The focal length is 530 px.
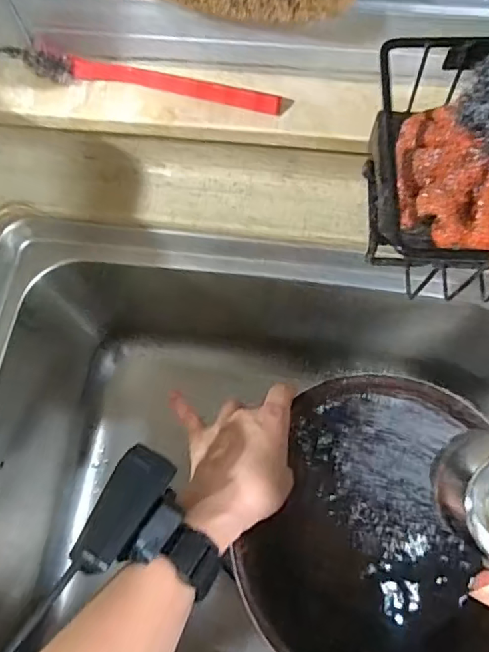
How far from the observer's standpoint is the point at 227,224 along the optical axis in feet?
1.403

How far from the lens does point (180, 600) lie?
313mm

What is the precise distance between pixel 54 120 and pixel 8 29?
0.235 feet

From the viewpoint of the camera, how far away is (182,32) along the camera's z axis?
32.1 cm

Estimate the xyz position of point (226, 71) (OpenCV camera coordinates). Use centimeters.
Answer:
(-1.2, -17.4, 35.2)

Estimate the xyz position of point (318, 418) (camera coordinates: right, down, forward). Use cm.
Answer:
(6.6, 8.2, 48.2)

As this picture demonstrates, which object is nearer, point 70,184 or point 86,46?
point 86,46

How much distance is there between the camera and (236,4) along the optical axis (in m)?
0.279

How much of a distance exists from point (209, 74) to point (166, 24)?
0.045m

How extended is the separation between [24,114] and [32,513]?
1.154ft

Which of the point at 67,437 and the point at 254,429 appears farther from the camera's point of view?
the point at 67,437

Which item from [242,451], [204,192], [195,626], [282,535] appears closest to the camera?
[242,451]

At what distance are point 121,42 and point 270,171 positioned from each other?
0.142 meters

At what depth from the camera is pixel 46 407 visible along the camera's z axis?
50.1 centimetres

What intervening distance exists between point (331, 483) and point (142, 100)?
0.344 meters

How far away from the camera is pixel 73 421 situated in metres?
0.543

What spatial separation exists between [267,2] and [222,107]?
0.082 metres

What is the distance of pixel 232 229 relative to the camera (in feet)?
1.407

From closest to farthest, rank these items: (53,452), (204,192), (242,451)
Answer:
(242,451) → (204,192) → (53,452)

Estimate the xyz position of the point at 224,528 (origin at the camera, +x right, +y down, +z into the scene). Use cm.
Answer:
(-1.2, 12.4, 33.9)

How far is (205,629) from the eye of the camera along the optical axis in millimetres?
610

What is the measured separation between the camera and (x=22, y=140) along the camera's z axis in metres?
0.429
